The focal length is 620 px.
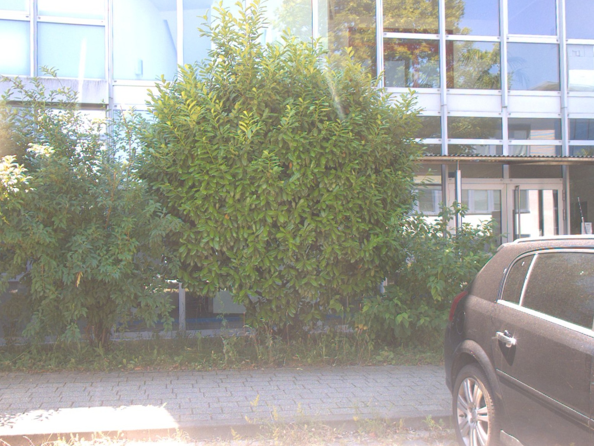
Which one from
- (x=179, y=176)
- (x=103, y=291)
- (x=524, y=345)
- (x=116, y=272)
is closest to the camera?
(x=524, y=345)

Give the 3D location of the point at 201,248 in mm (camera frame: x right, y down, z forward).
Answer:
(-1033, 263, 6667)

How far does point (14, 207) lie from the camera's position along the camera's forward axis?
5564mm

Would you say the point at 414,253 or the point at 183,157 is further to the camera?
the point at 414,253

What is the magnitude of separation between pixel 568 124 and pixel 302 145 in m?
8.29

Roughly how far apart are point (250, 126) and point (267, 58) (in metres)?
0.70

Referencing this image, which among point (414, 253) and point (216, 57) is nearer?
point (216, 57)

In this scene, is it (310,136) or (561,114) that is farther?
(561,114)

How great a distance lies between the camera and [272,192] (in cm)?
643

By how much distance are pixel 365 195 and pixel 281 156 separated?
1037mm

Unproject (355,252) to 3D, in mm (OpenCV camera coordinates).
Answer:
(658, 319, 6961)

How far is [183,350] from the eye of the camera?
23.6ft

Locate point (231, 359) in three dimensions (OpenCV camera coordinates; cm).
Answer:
(-71, 141, 670)

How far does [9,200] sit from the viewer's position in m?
5.53

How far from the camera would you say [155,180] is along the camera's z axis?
7.44 metres

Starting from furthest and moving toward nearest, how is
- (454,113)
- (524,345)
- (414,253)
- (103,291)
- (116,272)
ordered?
1. (454,113)
2. (414,253)
3. (103,291)
4. (116,272)
5. (524,345)

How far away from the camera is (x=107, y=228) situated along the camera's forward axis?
22.0ft

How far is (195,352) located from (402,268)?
271 centimetres

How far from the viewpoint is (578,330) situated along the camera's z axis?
327 centimetres

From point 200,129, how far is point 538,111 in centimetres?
780

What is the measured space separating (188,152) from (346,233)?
6.30 feet

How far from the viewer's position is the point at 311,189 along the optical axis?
6835mm

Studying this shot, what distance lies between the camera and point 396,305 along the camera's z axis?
22.8 ft
